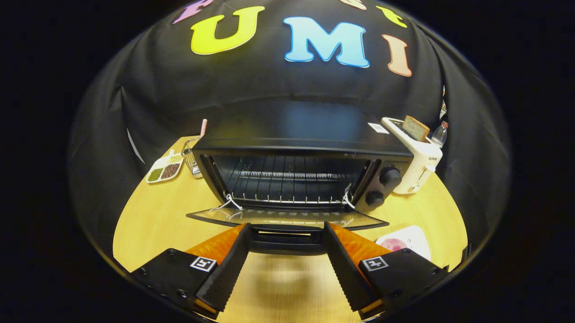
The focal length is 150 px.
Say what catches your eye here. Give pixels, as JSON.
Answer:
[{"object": "toaster oven", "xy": [292, 176]}]

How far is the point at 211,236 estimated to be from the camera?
233 millimetres

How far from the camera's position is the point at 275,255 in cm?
20.9

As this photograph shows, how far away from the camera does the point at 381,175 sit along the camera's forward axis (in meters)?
0.19

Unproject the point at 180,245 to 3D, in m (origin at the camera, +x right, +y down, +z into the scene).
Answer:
(-0.224, 0.197, 0.194)

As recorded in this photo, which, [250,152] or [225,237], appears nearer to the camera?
[225,237]

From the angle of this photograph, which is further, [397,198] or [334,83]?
[334,83]

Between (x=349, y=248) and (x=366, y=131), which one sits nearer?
(x=349, y=248)

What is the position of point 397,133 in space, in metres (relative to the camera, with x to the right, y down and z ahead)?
(0.286, -0.088, 0.305)

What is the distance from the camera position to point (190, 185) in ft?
1.16

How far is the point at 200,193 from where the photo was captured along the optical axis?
0.33 meters

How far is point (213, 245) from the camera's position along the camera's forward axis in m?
0.08

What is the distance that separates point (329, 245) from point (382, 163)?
143mm

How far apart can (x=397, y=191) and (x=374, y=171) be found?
0.22 meters

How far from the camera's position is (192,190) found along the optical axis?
0.34 meters

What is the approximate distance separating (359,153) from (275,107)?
20.6 cm

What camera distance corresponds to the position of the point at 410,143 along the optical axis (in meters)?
0.26

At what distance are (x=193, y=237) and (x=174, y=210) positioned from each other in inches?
4.60
